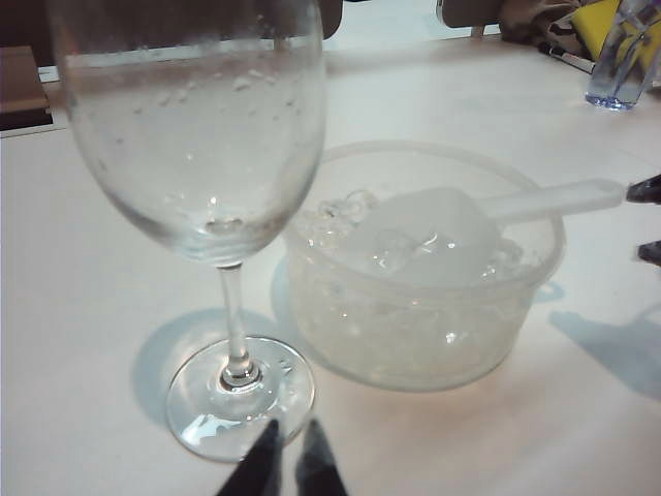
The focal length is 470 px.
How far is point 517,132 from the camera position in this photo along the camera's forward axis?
1.735ft

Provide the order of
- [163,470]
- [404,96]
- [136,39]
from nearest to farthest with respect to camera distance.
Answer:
[136,39] → [163,470] → [404,96]

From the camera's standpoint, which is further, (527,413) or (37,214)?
(37,214)

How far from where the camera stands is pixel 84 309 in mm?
283

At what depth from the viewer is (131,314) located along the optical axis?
0.28 meters

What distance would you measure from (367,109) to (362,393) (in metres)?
0.40

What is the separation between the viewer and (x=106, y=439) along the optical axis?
0.22m

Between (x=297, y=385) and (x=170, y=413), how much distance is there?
63mm

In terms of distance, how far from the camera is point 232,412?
0.23 meters

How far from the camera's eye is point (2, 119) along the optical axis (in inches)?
19.43

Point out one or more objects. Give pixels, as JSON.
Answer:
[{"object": "ice", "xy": [404, 248]}]

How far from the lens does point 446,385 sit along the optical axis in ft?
0.82

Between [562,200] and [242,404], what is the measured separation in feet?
1.00

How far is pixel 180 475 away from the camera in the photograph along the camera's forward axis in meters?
0.21

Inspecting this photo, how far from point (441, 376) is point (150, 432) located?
14.5cm

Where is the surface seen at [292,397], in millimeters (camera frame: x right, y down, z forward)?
(-24, 75, 238)

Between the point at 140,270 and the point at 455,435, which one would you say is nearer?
the point at 455,435

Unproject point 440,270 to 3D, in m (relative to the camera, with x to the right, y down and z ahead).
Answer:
(0.053, 0.011, 0.244)
